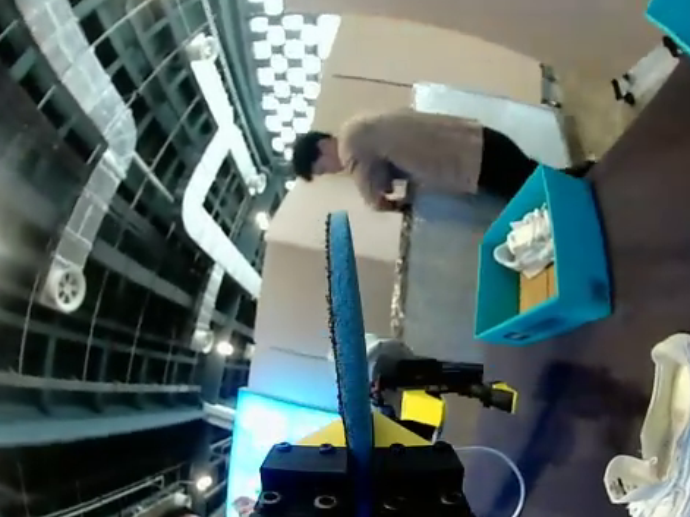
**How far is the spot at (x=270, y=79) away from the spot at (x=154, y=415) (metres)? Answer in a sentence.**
The segment joining the spot at (x=270, y=79) and the spot at (x=154, y=415) has a length of 7.29 m.

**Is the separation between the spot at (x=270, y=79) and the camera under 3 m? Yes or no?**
No.

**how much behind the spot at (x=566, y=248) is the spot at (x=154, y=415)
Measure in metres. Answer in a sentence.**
The additional distance from the camera to the spot at (x=154, y=415), beyond the spot at (x=566, y=248), is 4.65 m.

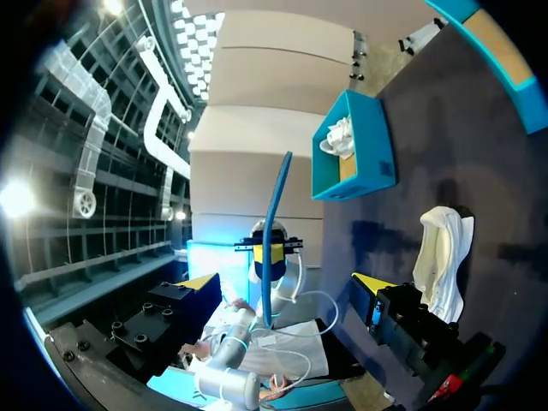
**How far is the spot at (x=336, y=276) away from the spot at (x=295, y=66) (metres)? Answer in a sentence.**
The segment joining the spot at (x=336, y=276) and the spot at (x=295, y=66) has a length of 2.22 m.

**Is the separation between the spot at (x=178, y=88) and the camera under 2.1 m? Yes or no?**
No.

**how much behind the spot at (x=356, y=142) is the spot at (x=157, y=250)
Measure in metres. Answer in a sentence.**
The additional distance from the camera to the spot at (x=157, y=250), beyond the spot at (x=356, y=142), is 5.47 m.

